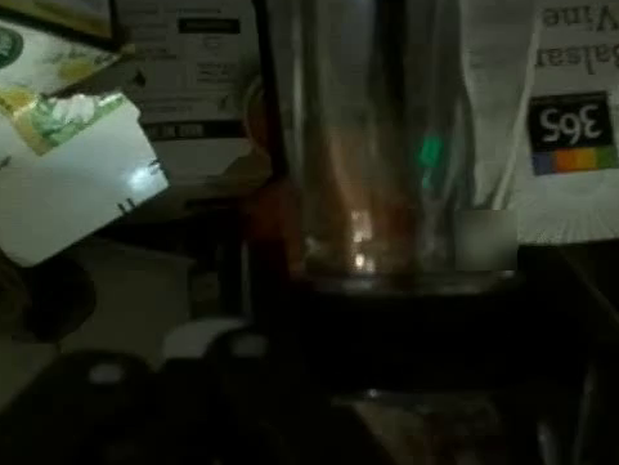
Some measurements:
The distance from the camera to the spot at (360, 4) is 14 centimeters.
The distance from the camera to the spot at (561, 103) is 23 centimeters.
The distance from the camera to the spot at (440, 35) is 14 centimeters.
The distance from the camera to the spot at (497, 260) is 16 centimeters.
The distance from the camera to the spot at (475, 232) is 15 centimeters.
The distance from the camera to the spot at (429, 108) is 15 centimeters.
